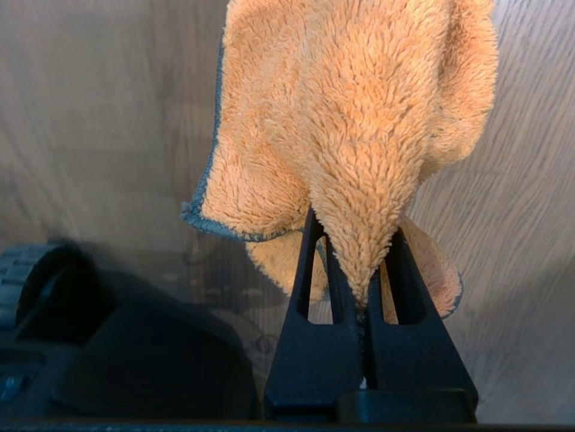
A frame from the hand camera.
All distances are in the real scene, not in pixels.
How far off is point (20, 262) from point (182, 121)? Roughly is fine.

24 centimeters

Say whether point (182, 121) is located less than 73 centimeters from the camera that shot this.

yes

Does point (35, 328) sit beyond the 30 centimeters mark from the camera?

yes

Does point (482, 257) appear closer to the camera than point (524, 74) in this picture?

no

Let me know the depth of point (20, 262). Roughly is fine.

44 centimeters

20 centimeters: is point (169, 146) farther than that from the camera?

yes

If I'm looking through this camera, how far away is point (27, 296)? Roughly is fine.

43 centimeters

